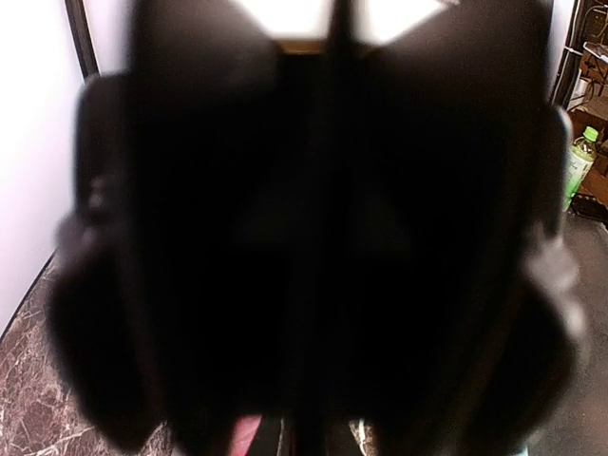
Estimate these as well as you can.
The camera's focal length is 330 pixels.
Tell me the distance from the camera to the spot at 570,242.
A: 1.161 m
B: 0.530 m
B
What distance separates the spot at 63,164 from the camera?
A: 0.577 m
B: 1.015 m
A
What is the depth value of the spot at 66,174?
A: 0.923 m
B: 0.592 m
B
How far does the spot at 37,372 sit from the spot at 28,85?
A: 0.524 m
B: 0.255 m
A
